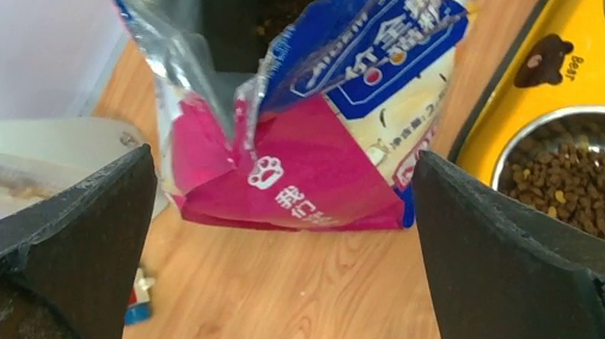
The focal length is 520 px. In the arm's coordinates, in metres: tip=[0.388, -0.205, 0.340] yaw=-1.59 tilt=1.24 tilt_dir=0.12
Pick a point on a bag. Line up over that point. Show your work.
Bag: at (301, 97)
Where the gripper would land: (428, 233)
Gap right in the picture ≈ -0.018 m
Gap up in the picture ≈ 0.043 m
Picture right, in the arm's axes = (cos(yaw), sin(yaw)) = (cos(-1.59), sin(-1.59)) = (-0.019, -1.000)
Picture up, in the arm's axes = (-sin(yaw), cos(yaw)) = (1.000, -0.019)
Move = gap right × picture right + gap up × picture up = -0.018 × (-0.019, -1.000) + 0.043 × (1.000, -0.019) = (0.043, 0.017) m
Goal = tip + move = (0.388, -0.205) + (0.043, 0.017) = (0.431, -0.188) m
Length of the move = √(0.043² + 0.017²) = 0.046 m
Lined up to begin with (within 0.02 m)? 0.046 ≥ 0.02, so no
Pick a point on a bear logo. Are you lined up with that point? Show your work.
Bear logo: at (541, 69)
Where the gripper would land: (428, 233)
Gap right in the picture ≈ 0.101 m
Gap up in the picture ≈ 0.119 m
Picture right, in the arm's axes = (cos(yaw), sin(yaw)) = (cos(-1.59), sin(-1.59)) = (-0.019, -1.000)
Picture up, in the arm's axes = (-sin(yaw), cos(yaw)) = (1.000, -0.019)
Move = gap right × picture right + gap up × picture up = 0.101 × (-0.019, -1.000) + 0.119 × (1.000, -0.019) = (0.117, -0.103) m
Goal = tip + move = (0.388, -0.205) + (0.117, -0.103) = (0.505, -0.308) m
Length of the move = √(0.117² + (-0.103)²) = 0.156 m
Lined up (within 0.02 m)? 0.156 ≥ 0.02, so no
